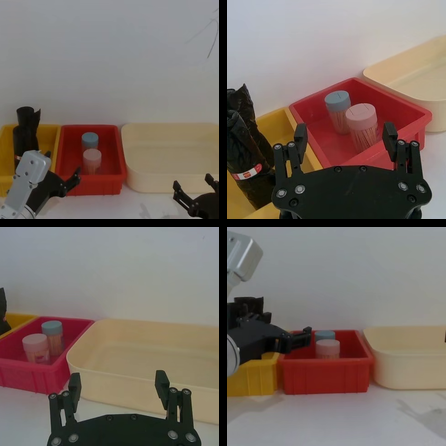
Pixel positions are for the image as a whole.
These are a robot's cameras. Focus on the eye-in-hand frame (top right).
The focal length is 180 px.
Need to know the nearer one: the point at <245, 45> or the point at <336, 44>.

point at <245, 45>

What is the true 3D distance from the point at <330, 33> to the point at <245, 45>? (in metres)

0.184

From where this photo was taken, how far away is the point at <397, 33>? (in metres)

0.506

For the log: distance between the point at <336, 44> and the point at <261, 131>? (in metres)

0.265

